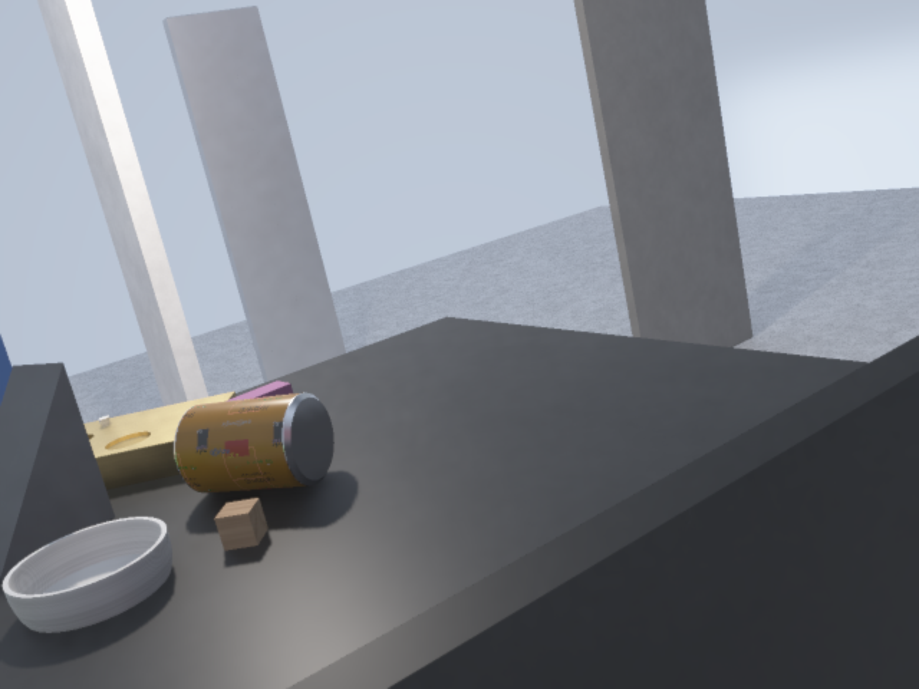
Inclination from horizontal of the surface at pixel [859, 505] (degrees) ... 90 degrees
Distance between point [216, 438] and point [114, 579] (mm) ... 161 millimeters
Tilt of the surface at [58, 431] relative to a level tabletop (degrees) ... 90 degrees
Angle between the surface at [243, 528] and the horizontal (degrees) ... 90 degrees
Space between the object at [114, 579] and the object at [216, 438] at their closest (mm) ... 70 millimeters
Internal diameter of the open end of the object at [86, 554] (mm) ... 100 millimeters
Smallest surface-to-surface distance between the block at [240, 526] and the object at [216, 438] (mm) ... 43 millimeters
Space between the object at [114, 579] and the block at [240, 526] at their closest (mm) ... 32 millimeters
